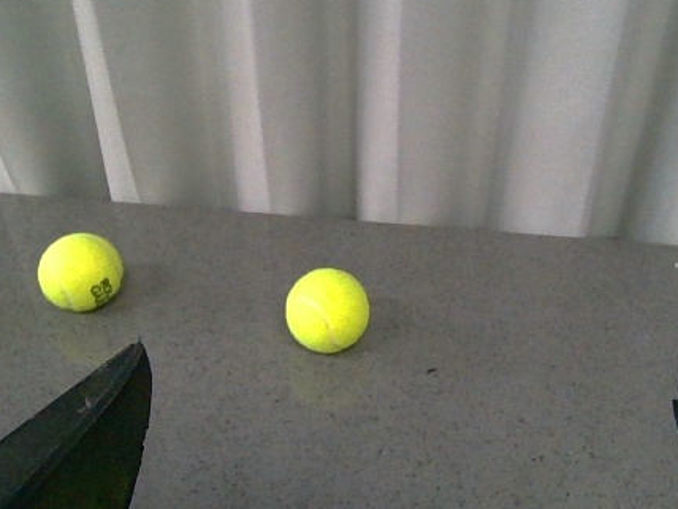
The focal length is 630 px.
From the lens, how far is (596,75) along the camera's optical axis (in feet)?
1.928

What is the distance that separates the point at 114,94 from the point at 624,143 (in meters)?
0.540

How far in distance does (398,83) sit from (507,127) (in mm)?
131

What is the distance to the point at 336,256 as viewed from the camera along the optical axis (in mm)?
663

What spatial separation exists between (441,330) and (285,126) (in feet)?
0.921

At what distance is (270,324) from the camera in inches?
22.21

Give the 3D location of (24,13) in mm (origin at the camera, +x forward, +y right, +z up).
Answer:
(658, -332, 255)

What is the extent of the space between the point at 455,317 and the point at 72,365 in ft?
1.077

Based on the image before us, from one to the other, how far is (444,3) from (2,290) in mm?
502

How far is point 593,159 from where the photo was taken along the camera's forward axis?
0.635 meters

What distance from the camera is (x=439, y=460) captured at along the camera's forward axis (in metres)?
0.437

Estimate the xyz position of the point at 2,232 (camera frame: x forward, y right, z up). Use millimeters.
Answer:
(704, -374, 25)

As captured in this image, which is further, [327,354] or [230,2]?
[230,2]

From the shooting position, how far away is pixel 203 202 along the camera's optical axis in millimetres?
773

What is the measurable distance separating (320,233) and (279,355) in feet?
0.675

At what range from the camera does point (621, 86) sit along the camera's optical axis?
0.604 m

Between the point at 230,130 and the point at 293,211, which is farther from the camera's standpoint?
the point at 293,211

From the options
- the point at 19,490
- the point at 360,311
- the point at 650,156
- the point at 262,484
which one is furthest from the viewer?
the point at 650,156

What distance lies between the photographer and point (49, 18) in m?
0.654

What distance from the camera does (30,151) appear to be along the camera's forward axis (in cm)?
74.7

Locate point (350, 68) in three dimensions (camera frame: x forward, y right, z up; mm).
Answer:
(651, 13, 194)

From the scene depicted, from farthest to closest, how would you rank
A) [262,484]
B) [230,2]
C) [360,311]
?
1. [230,2]
2. [360,311]
3. [262,484]

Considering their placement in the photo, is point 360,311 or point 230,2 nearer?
point 360,311
